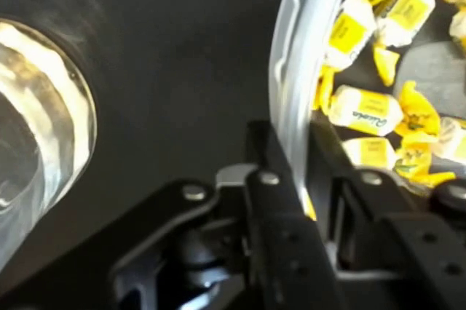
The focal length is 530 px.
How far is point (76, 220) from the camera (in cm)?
26.5
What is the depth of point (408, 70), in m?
0.215
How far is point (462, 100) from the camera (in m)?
0.217
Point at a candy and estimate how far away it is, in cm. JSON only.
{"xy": [363, 109], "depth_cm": 20.7}
